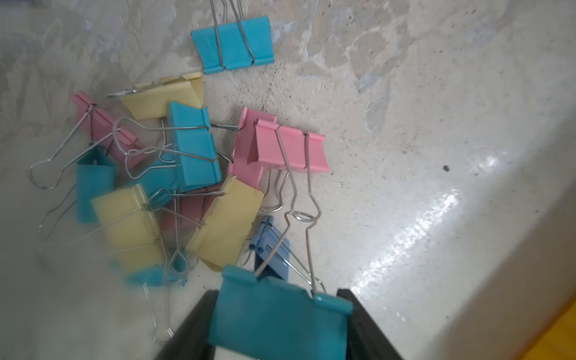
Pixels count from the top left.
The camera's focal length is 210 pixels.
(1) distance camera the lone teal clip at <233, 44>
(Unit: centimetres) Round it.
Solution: 13 cm.
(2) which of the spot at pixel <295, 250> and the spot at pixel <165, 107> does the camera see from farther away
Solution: The spot at pixel <295, 250>.
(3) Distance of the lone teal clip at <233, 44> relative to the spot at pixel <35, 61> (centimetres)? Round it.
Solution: 15 cm.
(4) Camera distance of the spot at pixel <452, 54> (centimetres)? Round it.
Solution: 14 cm.
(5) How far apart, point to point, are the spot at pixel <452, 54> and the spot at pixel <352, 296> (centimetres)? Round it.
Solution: 15 cm.
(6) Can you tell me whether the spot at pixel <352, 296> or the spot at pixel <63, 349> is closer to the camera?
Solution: The spot at pixel <352, 296>.
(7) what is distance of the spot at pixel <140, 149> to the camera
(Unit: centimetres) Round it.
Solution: 15 cm.
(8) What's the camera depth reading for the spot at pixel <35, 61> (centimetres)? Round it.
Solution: 15 cm.
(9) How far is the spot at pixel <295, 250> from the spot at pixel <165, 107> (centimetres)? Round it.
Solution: 13 cm.
